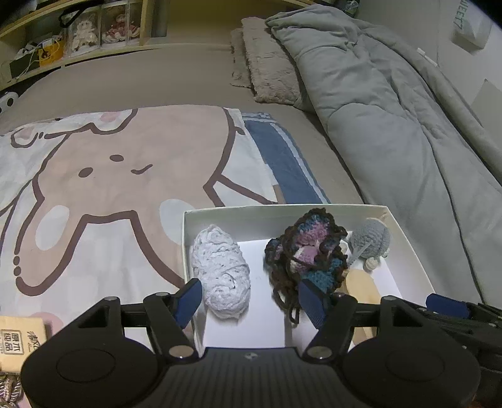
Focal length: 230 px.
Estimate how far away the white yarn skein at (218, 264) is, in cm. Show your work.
Physical size ~ 8.0 cm
Endpoints: (205, 228), (238, 317)
Size in the image = sqrt((238 - 205)**2 + (317 - 228)**2) = 95 px
Distance = focal length * physical size / size in the image = 230 * 8.0 / 95 = 19.4 cm
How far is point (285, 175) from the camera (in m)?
0.33
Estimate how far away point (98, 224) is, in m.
0.23
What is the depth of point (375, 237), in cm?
24.9
